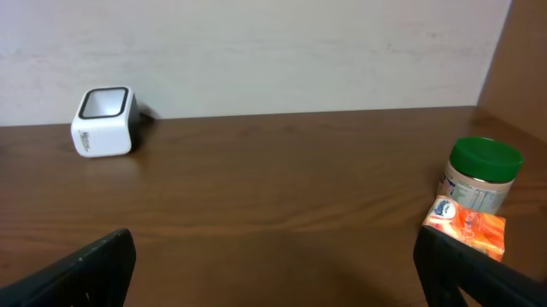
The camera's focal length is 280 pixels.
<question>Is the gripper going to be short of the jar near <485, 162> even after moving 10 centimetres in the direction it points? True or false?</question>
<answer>True.</answer>
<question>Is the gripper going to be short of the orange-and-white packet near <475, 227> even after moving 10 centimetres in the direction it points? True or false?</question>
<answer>True.</answer>
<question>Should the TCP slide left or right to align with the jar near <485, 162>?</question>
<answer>Right.</answer>
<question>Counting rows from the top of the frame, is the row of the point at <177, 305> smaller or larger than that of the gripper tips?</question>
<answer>Larger.</answer>
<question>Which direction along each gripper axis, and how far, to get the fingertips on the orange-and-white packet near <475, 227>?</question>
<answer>Right by 22 centimetres, down by 12 centimetres, forward by 16 centimetres.</answer>
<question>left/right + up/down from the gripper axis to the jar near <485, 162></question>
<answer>Right by 23 centimetres, down by 6 centimetres.</answer>
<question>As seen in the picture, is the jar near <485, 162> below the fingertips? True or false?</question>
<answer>False.</answer>
